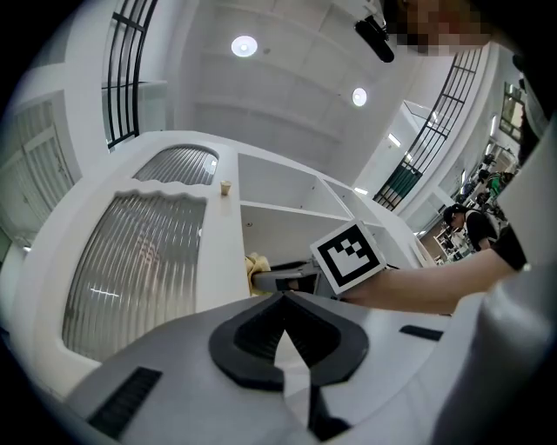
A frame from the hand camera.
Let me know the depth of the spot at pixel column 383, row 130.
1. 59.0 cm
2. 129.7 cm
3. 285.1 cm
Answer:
3. 285.1 cm
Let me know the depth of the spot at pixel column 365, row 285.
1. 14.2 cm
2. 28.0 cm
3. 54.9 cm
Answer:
1. 14.2 cm
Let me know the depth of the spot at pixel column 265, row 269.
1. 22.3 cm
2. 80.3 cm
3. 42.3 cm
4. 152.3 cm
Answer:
1. 22.3 cm
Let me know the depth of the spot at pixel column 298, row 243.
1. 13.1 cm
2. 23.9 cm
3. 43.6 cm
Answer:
3. 43.6 cm
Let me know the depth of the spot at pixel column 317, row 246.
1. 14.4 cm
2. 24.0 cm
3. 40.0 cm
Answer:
1. 14.4 cm
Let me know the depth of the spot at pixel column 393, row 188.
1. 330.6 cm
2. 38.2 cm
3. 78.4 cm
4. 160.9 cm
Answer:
1. 330.6 cm
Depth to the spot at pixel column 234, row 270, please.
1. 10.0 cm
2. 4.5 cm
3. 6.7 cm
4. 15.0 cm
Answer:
4. 15.0 cm
